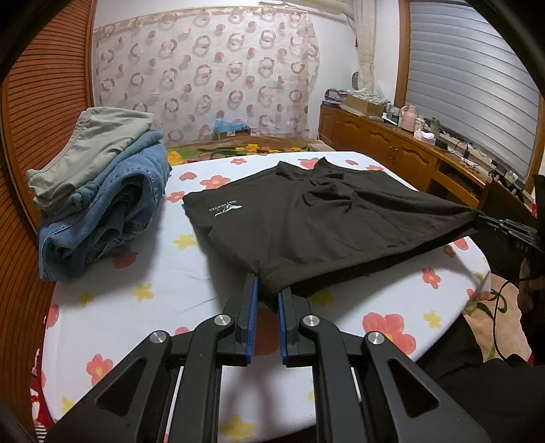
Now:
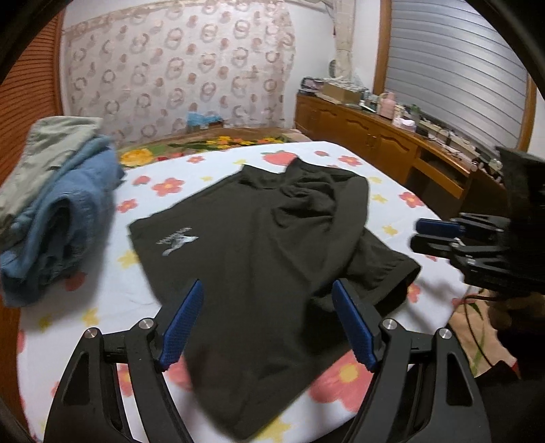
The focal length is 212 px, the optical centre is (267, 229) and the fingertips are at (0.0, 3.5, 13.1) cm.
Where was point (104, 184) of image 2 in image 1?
[163, 172]
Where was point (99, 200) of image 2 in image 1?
[162, 184]
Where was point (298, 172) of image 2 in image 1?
[324, 170]
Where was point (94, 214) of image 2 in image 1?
[159, 196]
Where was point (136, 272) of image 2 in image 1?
[194, 253]
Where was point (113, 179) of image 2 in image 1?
[167, 170]
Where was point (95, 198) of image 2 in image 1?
[161, 181]
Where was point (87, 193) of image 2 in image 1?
[155, 174]
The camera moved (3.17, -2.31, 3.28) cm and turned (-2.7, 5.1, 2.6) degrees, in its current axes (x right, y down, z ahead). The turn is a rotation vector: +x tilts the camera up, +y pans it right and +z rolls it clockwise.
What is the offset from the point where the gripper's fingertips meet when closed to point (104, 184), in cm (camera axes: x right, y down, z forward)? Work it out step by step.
Same point in image 1: (163, 172)
Lens distortion: too large to triangulate
Estimated depth ≈ 16.5 cm
Right of the camera ≈ -16.6 cm
Down from the camera ≈ -4.6 cm
From the fingertips = (right, down, depth) - fingertips = (-16.6, -4.6, 16.5) - (0.0, 3.5, 13.1) = (-16.6, -8.1, 3.4) cm
Is that point where the fingertips would close? no
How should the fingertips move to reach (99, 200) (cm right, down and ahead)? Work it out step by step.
Same point in image 1: (162, 184)
Lens distortion: too large to triangulate
Estimated depth ≈ 14.0 cm
Right of the camera ≈ -14.6 cm
Down from the camera ≈ -2.5 cm
From the fingertips = (right, down, depth) - fingertips = (-14.6, -2.5, 14.0) - (0.0, 3.5, 13.1) = (-14.6, -6.0, 0.9) cm
Is that point where the fingertips would close? no
